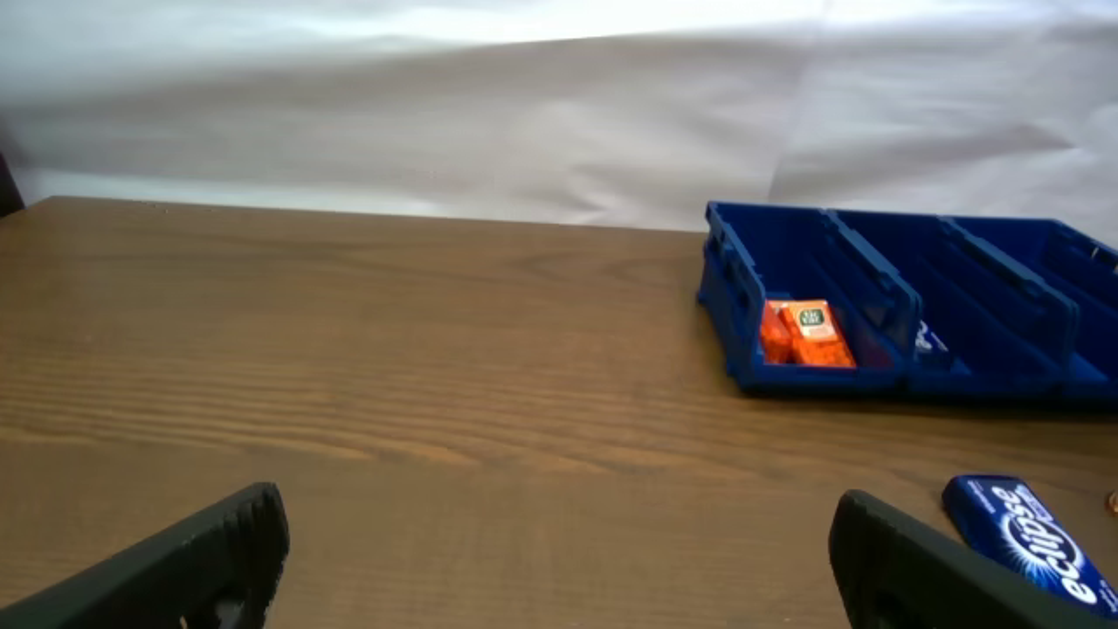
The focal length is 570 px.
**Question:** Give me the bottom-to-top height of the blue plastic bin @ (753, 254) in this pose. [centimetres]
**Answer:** 8.2

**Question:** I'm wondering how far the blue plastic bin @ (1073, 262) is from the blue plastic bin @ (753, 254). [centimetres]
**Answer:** 24.2

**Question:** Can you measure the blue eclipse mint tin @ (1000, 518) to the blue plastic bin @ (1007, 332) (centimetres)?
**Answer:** 16.8

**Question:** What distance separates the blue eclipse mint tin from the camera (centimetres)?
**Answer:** 27.6

